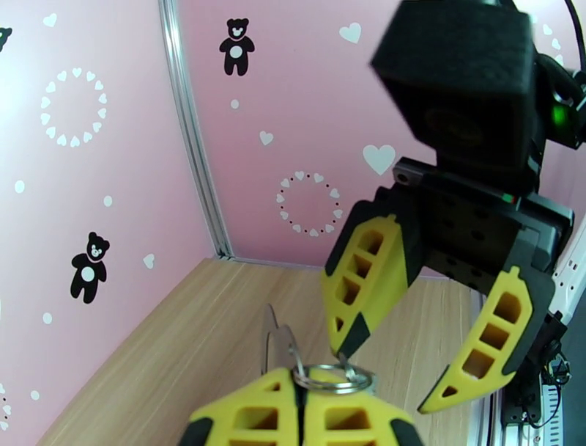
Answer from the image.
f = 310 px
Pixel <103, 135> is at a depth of 54.7 centimetres.
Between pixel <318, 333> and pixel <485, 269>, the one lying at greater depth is pixel <318, 333>.
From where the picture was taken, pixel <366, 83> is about 56.3 centimetres away.
